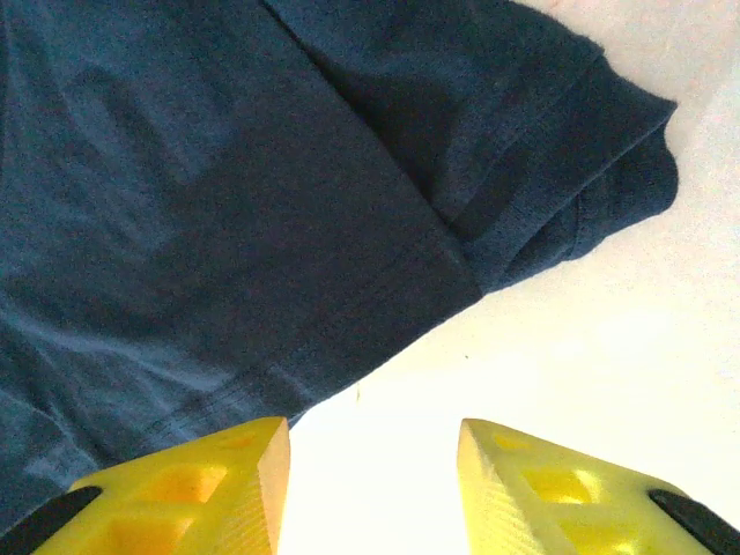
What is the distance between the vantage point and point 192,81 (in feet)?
0.461

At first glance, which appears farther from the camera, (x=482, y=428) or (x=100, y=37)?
(x=100, y=37)

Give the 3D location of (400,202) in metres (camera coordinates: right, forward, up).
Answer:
(0.010, 0.139, 0.023)

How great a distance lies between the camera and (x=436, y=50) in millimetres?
124

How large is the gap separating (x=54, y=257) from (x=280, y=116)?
11.1cm

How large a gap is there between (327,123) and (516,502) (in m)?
0.114

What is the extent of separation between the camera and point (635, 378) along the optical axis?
0.156 meters

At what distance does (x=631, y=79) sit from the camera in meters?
0.127

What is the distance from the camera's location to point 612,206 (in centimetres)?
13.0

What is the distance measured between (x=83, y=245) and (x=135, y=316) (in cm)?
3.3

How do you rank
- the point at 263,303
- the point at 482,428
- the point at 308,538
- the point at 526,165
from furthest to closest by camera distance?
the point at 308,538 > the point at 263,303 > the point at 526,165 > the point at 482,428

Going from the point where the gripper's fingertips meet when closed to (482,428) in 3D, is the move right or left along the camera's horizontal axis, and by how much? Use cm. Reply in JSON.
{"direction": "right", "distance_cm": 2.0}

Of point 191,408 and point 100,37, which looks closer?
point 100,37

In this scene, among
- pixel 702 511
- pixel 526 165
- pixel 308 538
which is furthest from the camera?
pixel 308 538

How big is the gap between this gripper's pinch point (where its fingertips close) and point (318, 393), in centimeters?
7.1

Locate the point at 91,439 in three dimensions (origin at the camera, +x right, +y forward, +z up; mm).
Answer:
(-126, 206, -74)

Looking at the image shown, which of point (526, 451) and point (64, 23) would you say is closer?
point (526, 451)

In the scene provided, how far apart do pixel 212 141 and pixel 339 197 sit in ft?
0.149

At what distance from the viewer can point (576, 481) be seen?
7.1cm

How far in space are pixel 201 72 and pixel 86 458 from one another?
18.3cm

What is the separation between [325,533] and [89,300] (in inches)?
5.88

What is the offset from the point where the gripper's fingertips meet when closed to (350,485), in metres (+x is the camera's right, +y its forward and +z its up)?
(-0.009, 0.107, -0.059)

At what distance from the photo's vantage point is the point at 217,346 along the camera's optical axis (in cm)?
16.4

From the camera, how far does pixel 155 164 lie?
5.98 inches

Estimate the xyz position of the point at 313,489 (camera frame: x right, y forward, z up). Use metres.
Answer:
(-0.025, 0.207, -0.097)

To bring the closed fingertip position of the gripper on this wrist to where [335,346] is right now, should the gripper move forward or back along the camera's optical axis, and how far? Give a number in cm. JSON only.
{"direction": "forward", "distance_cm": 6.2}

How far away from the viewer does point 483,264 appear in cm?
13.9
